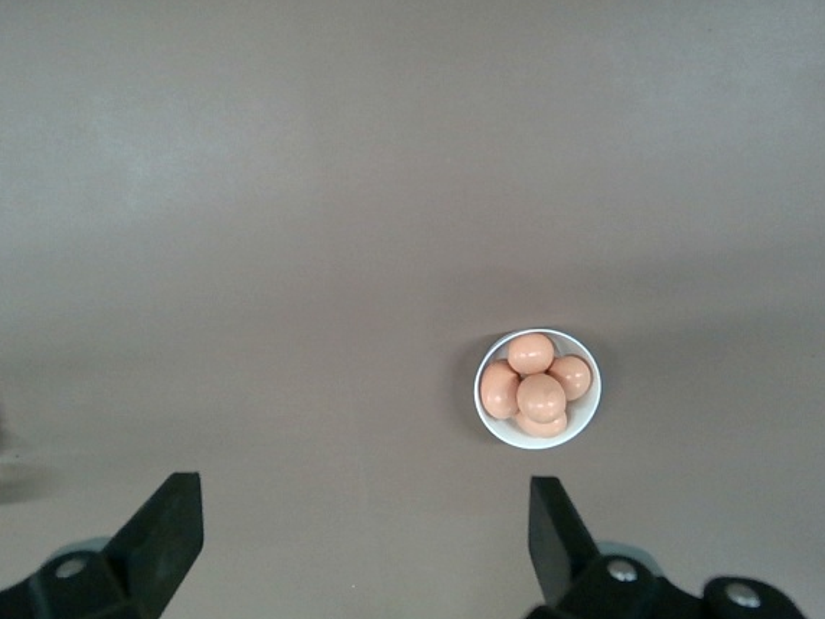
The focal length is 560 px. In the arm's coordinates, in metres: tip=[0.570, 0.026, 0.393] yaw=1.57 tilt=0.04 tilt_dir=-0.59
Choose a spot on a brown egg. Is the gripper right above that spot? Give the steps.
Brown egg: pixel (498, 380)
Spot straight below the gripper: (400, 286)
Error right in the picture ≈ 0.091 m
Error up in the picture ≈ -0.085 m
Picture right, in the arm's axes = (cos(yaw), sin(yaw)) = (cos(1.57), sin(1.57)) = (0.001, 1.000)
Picture up, in the arm's axes = (-sin(yaw), cos(yaw)) = (-1.000, 0.001)
Move = error right * picture right + error up * picture up = 0.091 * (0.001, 1.000) + (-0.085) * (-1.000, 0.001) = (0.085, 0.091) m
Goal = tip + move = (0.570, 0.026) + (0.085, 0.091) = (0.655, 0.117) m
Length of the move = sqrt(0.085^2 + 0.091^2) = 0.125 m
Lined up (within 0.02 m)? 0.125 >= 0.02, so no
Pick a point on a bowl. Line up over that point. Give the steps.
Bowl: pixel (581, 409)
Spot straight below the gripper: (400, 286)
Error right in the picture ≈ 0.172 m
Error up in the picture ≈ -0.115 m
Picture right, in the arm's axes = (cos(yaw), sin(yaw)) = (cos(1.57), sin(1.57)) = (0.001, 1.000)
Picture up, in the arm's axes = (-sin(yaw), cos(yaw)) = (-1.000, 0.001)
Move = error right * picture right + error up * picture up = 0.172 * (0.001, 1.000) + (-0.115) * (-1.000, 0.001) = (0.115, 0.172) m
Goal = tip + move = (0.570, 0.026) + (0.115, 0.172) = (0.685, 0.198) m
Length of the move = sqrt(0.115^2 + 0.172^2) = 0.207 m
Already lined up (within 0.02 m)? 0.207 >= 0.02, so no
